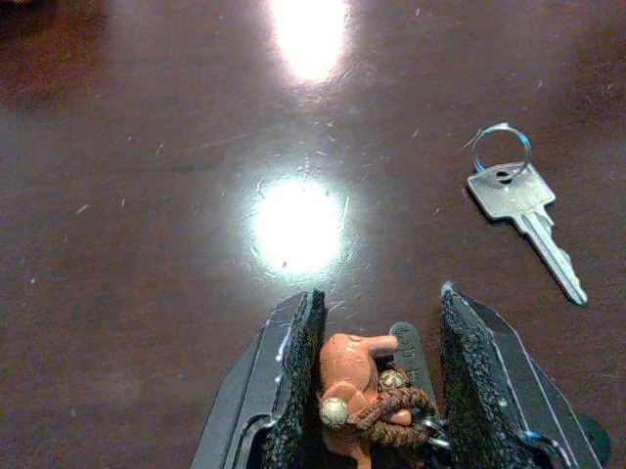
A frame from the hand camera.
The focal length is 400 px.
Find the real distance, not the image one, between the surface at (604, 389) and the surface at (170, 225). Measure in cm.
13.3
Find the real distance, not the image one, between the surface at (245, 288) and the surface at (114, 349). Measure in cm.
4.0
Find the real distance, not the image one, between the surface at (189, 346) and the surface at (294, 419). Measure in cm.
4.9
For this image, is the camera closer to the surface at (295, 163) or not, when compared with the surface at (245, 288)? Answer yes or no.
No.
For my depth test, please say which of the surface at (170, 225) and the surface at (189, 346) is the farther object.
surface at (170, 225)
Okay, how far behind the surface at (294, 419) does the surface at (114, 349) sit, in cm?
3.7
